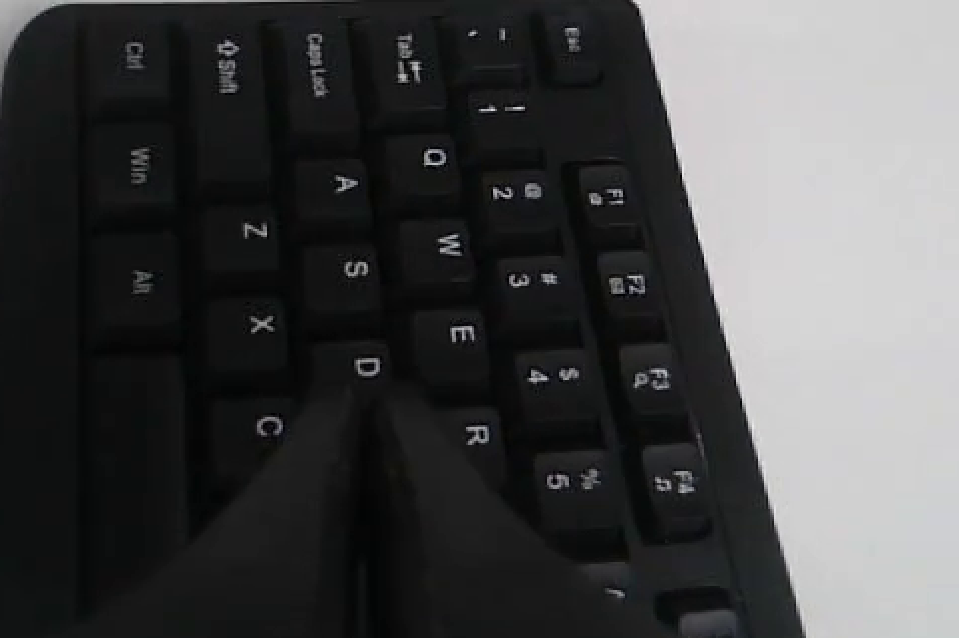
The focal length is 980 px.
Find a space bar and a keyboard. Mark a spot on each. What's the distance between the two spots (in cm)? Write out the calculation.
Space bar: pixel (136, 428), depth: about 17.2 cm
Keyboard: pixel (255, 205), depth: about 19.0 cm
Gap in the image plane: about 4.4 cm
Depth gap = 19.0 - 17.2 = 1.8 cm
Distance = sqrt(gap in the image plane^2 + depth gap^2) = sqrt(4.4^2 + 1.8^2) = 4.8 cm
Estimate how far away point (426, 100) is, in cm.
20.3
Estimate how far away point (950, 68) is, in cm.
25.7
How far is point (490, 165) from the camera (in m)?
0.20
